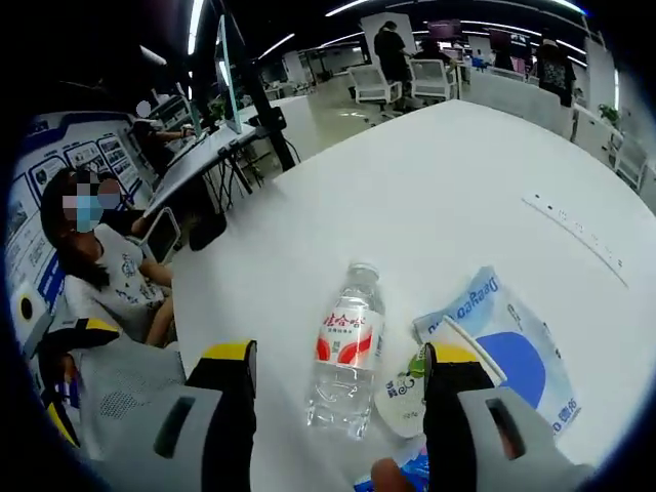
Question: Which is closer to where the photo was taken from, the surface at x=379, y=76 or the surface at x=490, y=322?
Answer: the surface at x=490, y=322

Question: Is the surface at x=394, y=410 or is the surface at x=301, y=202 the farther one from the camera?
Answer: the surface at x=301, y=202

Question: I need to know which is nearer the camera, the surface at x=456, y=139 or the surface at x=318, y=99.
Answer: the surface at x=456, y=139

